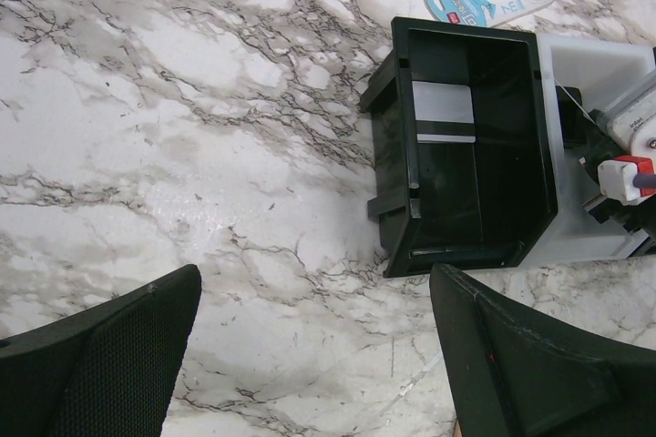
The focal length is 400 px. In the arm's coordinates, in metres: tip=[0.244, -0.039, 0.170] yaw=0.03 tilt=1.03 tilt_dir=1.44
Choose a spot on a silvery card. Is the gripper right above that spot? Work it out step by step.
Silvery card: pixel (442, 114)
Where the gripper would land: (267, 275)
Error right in the picture ≈ 0.150 m
Error up in the picture ≈ 0.143 m
Picture right, in the arm's axes = (cos(yaw), sin(yaw)) = (cos(0.03), sin(0.03)) = (1.000, 0.030)
Picture up, in the arm's axes = (-sin(yaw), cos(yaw)) = (-0.030, 1.000)
Move = error right × picture right + error up × picture up = 0.150 × (1.000, 0.030) + 0.143 × (-0.030, 1.000) = (0.146, 0.147) m
New position = tip + move = (0.244, -0.039) + (0.146, 0.147) = (0.390, 0.108) m
Length of the move = √(0.146² + 0.147²) = 0.207 m
Lined up (within 0.02 m)? 0.207 ≥ 0.02, so no
